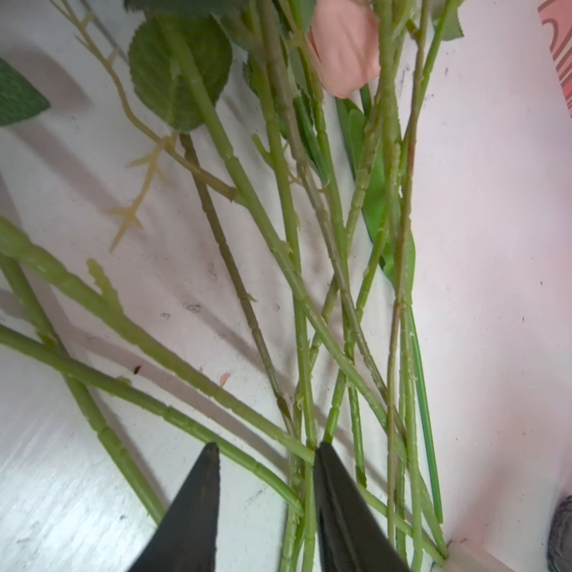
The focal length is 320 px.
If this image loads line by line from the top down, which of the small pink bud located at (345, 22) or the green stem located at (132, 396) appears on screen first?
Answer:
the small pink bud
Seen from the reverse side of a transparent slide of this photo, which side of the small pink bud located at (345, 22) is the green stem located at (132, 396) on: right or left?
Answer:
right
Reading the picture as a north-up map, is the green stem located at (132, 396) further south than the small pink bud located at (345, 22)?
Answer:
yes
In a left-right mirrored copy of this photo, which side shows the green stem located at (132, 396), right or left?
Answer:
right
